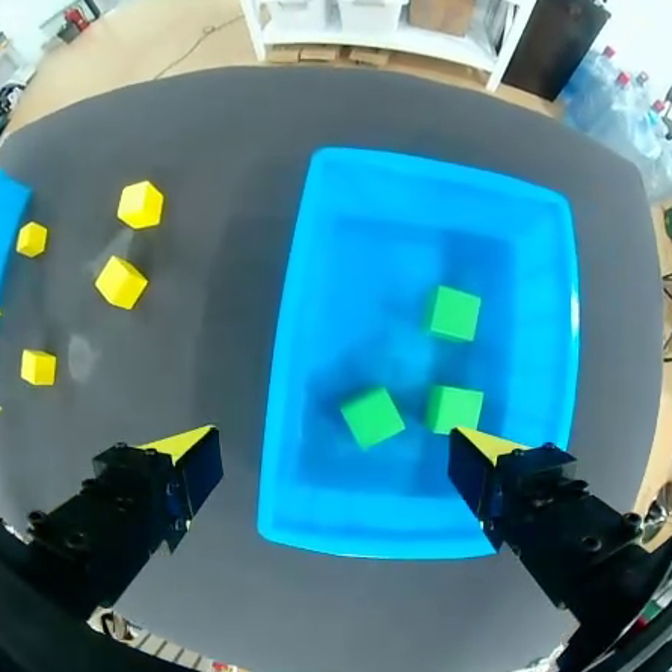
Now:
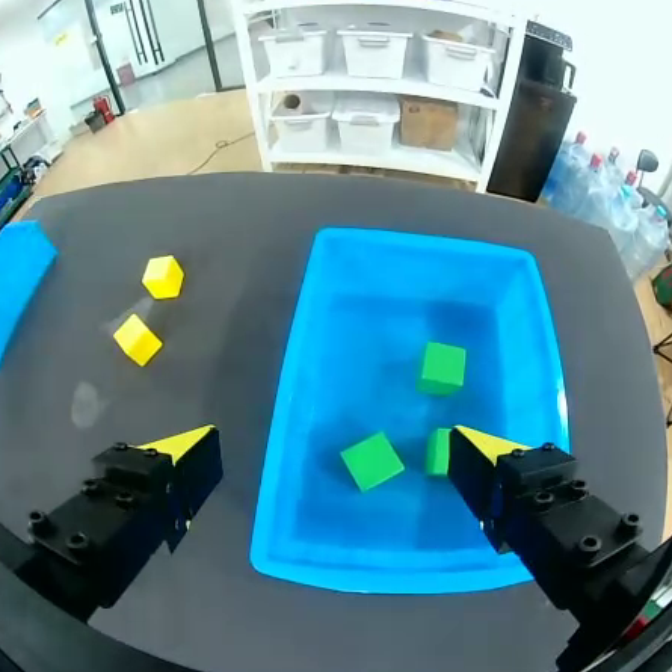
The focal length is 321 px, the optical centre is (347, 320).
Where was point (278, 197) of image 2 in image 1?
[268, 97]
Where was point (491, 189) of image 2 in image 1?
[506, 81]
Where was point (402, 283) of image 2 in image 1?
[414, 212]
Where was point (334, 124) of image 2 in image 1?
[334, 4]
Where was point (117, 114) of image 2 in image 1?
[91, 19]
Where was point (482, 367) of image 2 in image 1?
[494, 315]
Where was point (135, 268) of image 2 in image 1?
[110, 197]
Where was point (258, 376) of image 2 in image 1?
[253, 316]
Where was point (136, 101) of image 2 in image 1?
[112, 3]
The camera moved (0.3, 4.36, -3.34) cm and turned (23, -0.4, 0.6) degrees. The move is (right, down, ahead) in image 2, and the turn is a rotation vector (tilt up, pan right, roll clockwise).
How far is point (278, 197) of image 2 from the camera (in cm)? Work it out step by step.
Same point in image 1: (268, 97)
Lens distortion: too large to triangulate
Estimated depth ≈ 36.3 cm
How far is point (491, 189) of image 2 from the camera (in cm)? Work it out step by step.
Same point in image 1: (506, 81)
Lens distortion: too large to triangulate
Estimated depth ≈ 145.3 cm
